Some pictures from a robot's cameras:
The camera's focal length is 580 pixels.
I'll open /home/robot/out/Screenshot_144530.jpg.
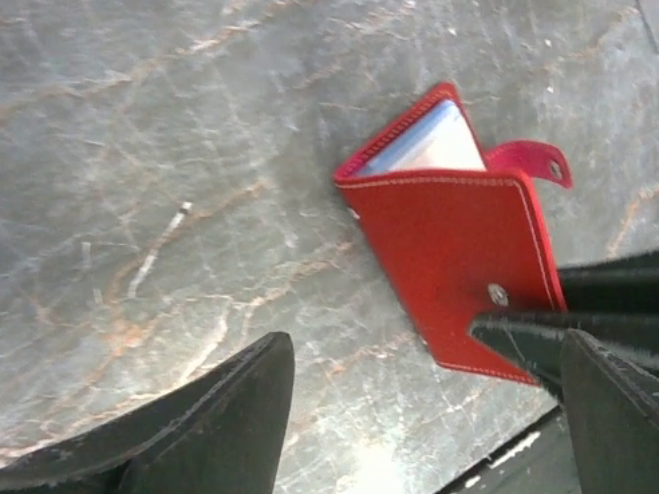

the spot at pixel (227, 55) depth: 202 millimetres
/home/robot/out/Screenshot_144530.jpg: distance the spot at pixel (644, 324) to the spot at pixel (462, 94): 144 millimetres
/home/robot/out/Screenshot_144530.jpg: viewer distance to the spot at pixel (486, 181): 176 millimetres
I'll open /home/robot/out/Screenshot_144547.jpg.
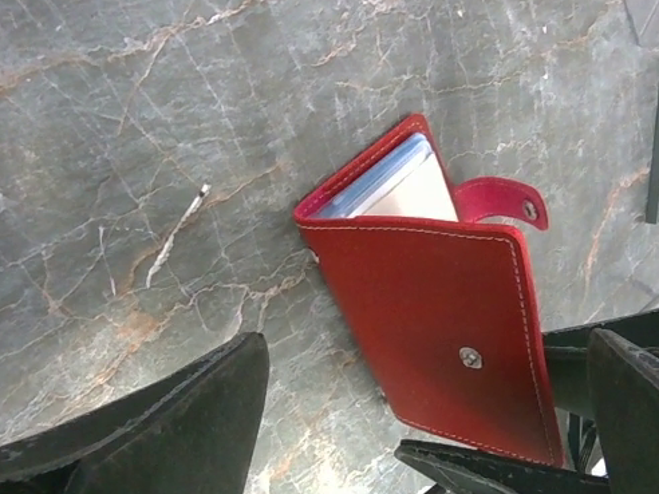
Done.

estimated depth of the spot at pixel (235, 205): 193 millimetres
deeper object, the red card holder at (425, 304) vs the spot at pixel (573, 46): the spot at pixel (573, 46)
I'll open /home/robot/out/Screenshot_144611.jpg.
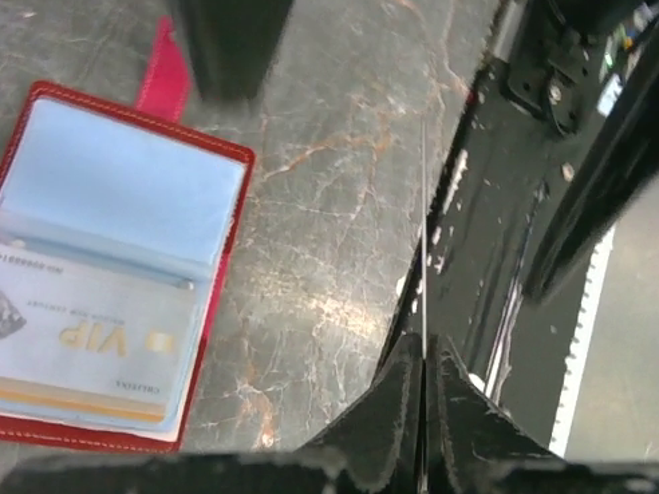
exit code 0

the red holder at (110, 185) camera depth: 292 millimetres
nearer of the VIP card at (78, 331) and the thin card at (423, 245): the VIP card
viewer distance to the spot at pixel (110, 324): 279 millimetres
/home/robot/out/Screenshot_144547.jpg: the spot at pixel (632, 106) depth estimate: 377 millimetres
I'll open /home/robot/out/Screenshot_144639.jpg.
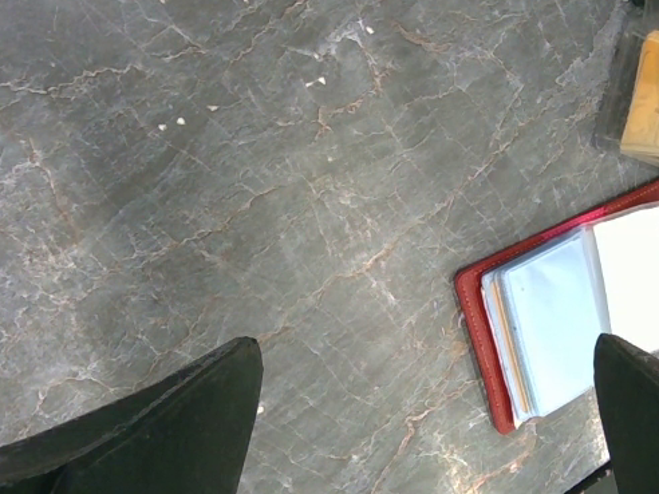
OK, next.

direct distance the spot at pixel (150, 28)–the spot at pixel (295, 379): 160 millimetres
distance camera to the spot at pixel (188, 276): 257 millimetres
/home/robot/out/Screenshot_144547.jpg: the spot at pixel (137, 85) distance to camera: 170 millimetres
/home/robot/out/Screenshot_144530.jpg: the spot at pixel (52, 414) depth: 187 millimetres
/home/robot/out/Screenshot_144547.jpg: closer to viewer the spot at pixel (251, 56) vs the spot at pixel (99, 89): the spot at pixel (99, 89)
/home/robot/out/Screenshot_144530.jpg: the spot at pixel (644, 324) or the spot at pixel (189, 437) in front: the spot at pixel (189, 437)
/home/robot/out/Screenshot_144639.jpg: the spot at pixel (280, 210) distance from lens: 263 millimetres
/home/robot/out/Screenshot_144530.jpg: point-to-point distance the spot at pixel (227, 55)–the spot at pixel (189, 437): 145 millimetres
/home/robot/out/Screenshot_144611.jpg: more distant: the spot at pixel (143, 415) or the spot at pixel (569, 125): the spot at pixel (569, 125)
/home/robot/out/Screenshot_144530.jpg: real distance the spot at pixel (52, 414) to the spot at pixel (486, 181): 148 millimetres
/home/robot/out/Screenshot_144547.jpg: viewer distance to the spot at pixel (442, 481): 183 millimetres
